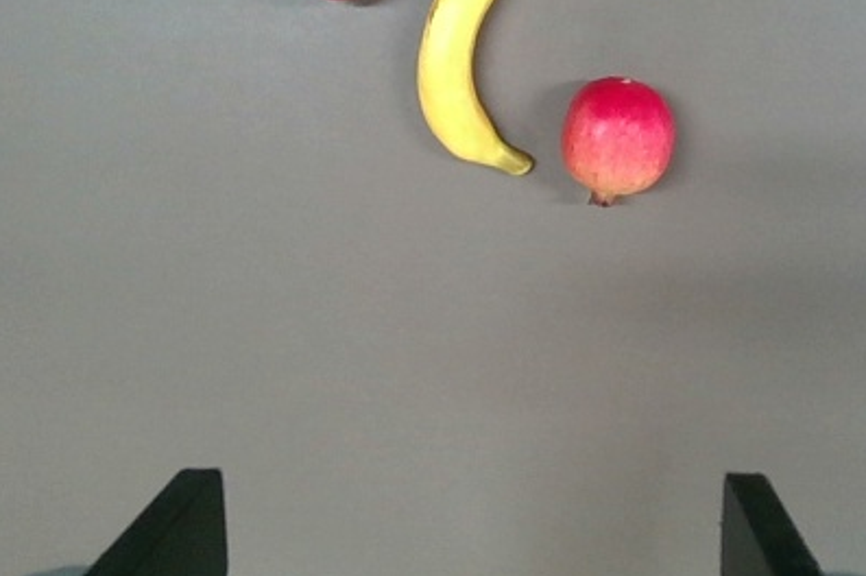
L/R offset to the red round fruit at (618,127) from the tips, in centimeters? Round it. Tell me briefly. Approximately 7 cm to the right.
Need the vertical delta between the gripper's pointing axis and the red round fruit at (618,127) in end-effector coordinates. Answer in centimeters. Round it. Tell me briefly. 7 cm up in the wrist view.
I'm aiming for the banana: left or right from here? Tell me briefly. Left, no doubt.
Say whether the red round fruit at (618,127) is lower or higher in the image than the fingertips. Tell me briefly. In the image, the red round fruit at (618,127) appears higher than the fingertips.
